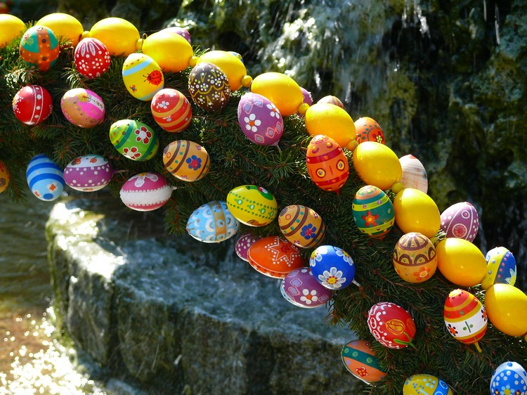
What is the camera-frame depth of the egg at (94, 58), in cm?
256.0
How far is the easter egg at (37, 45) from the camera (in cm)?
258.0
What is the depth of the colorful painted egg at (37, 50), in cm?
258.0
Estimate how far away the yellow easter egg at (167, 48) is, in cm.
254.0
